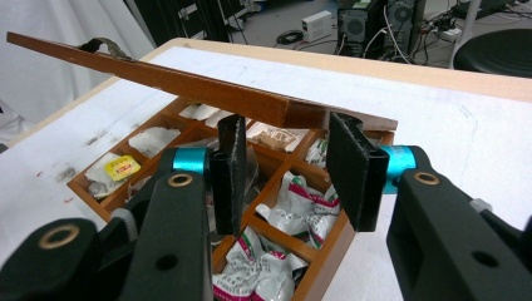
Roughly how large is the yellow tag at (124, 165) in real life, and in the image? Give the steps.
Real size ≈ 2.6 cm
Edges: (110, 173), (134, 161)
Apparent size = √((134 - 110)² + (173 - 161)²) = 27 px
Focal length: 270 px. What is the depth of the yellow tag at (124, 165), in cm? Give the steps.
Depth = focal length × real size / apparent size = 270 × 2.6 / 27 = 26.0 cm
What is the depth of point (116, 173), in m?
0.271
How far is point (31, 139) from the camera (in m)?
0.459
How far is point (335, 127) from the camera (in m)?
0.100
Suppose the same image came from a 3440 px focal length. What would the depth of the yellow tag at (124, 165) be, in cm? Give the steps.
Depth = focal length × real size / apparent size = 3440 × 2.6 / 27 = 331.3 cm
